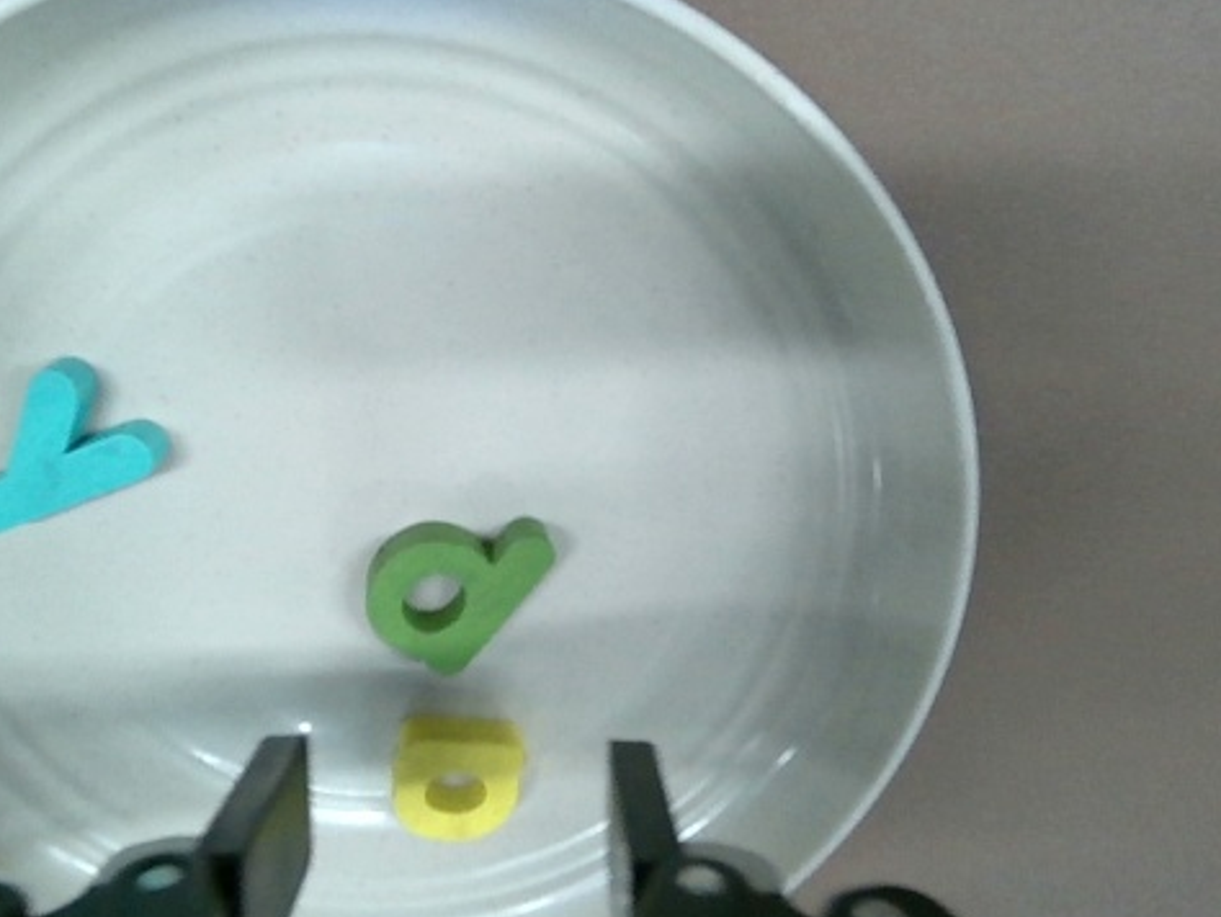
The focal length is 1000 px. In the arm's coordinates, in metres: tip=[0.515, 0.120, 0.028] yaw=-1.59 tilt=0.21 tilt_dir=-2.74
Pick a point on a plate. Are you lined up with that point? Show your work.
Plate: at (405, 209)
Going straight down, the gripper lands at: (457, 699)
Error right in the image: about -0.006 m
Error up in the image: about 0.093 m
Image right, in the arm's axes = (cos(yaw), sin(yaw)) = (cos(-1.59), sin(-1.59)) = (-0.019, -1.000)
Image up, in the arm's axes = (-sin(yaw), cos(yaw)) = (1.000, -0.019)
Move = error right * image right + error up * image up = -0.006 * (-0.019, -1.000) + 0.093 * (1.000, -0.019) = (0.093, 0.004) m
New position = tip + move = (0.515, 0.120) + (0.093, 0.004) = (0.608, 0.124) m
Length of the move = sqrt(0.093^2 + 0.004^2) = 0.093 m
Lined up (within 0.02 m)? 0.093 >= 0.02, so no
